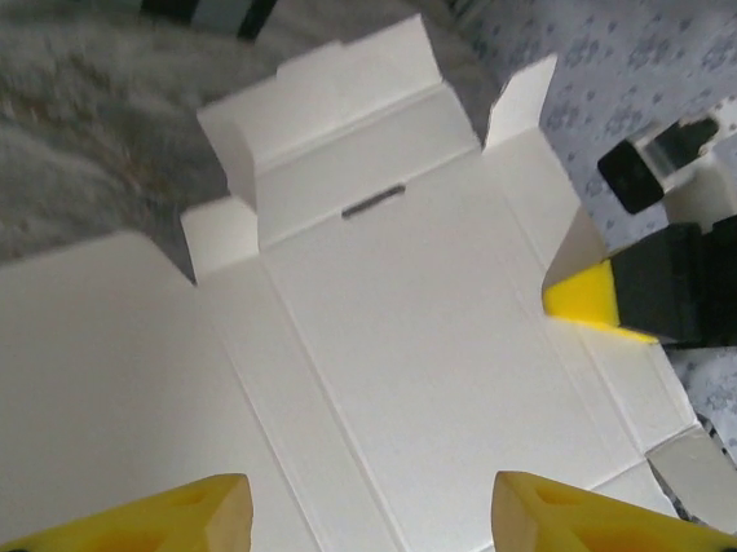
<question>From fingertips to the thin cardboard paper box at (366, 362), what's the distance? [centimetres] Digits only.</question>
<answer>18.1</answer>
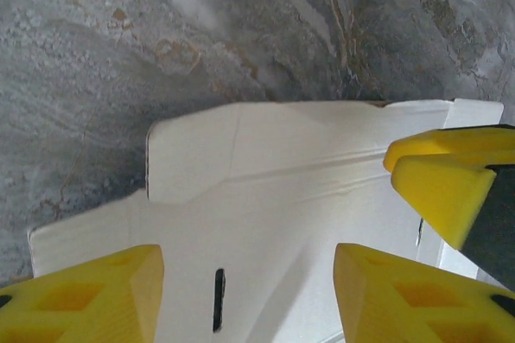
<question>From fingertips to the thin cardboard paper box at (258, 187), what's the distance? [centimetres] Digits only.</question>
<answer>8.8</answer>
